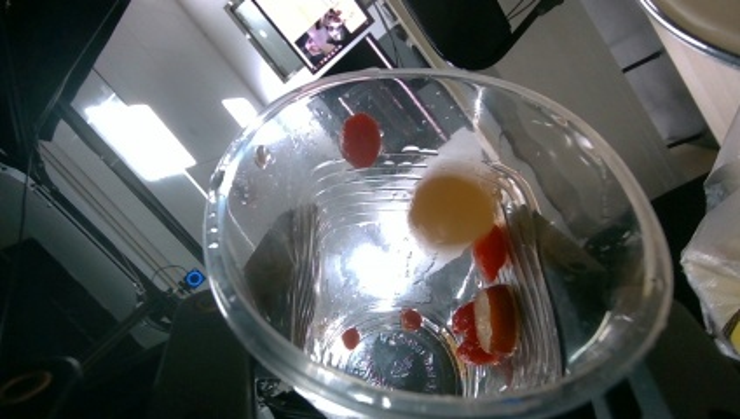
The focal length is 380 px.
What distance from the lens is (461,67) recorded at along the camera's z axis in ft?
2.682

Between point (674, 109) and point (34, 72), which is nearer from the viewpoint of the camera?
point (674, 109)

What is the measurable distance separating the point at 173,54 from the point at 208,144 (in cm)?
58.3

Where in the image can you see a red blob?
(362, 138)

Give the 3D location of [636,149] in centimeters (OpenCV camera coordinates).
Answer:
(107.1, -24.4, 151.4)

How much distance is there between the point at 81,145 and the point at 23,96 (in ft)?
1.168

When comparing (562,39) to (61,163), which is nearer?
(562,39)

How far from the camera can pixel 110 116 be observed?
7.710 feet

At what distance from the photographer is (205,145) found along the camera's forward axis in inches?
101.71

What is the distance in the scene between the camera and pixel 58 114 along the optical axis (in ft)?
7.341

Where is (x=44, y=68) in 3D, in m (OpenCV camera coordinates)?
(-1.826, -0.790, 2.108)

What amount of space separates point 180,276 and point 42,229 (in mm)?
888

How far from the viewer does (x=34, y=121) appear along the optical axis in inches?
85.83

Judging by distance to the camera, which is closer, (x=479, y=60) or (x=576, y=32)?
(x=479, y=60)

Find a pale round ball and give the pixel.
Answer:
[452,210]

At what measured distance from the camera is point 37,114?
217.5cm

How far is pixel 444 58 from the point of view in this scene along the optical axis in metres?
0.798

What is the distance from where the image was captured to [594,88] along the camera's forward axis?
141.7 cm

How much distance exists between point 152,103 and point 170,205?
67.1cm
